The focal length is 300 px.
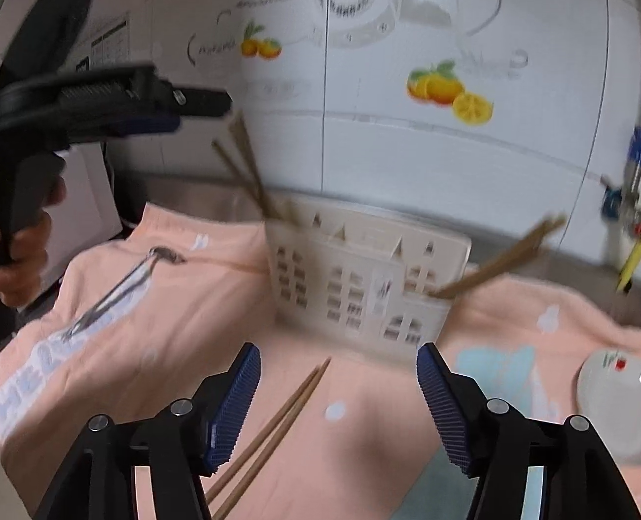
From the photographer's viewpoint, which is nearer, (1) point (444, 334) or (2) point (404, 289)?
(2) point (404, 289)

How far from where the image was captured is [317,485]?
20.5 centimetres

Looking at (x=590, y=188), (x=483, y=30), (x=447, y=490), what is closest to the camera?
(x=447, y=490)

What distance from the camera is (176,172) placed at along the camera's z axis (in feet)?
1.637

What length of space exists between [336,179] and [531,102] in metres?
0.265

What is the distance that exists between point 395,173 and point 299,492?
1.164 ft

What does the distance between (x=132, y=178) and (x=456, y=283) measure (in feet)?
1.999

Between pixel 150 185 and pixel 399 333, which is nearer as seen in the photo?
pixel 399 333

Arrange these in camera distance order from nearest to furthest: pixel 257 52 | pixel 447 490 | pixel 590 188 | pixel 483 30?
pixel 447 490, pixel 483 30, pixel 590 188, pixel 257 52

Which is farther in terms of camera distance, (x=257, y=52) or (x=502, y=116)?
(x=257, y=52)

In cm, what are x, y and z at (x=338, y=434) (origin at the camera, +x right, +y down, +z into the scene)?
(1.5, 16.1, 24.8)

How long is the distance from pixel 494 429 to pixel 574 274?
352 mm

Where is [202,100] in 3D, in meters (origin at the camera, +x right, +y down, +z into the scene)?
(-0.067, -0.090, 0.146)

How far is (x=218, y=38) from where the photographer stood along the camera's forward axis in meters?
0.331

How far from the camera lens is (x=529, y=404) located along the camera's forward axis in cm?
25.1

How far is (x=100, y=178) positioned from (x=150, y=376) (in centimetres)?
40.6

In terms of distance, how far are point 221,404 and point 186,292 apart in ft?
1.194

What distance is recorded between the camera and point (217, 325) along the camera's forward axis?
0.357m

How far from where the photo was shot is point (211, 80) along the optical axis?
1.222 ft

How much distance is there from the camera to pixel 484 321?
35.5cm

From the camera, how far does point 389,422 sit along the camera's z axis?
0.256 metres

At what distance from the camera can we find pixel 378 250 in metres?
0.309

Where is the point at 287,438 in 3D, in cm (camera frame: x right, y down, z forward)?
(-3.2, 16.4, 24.3)
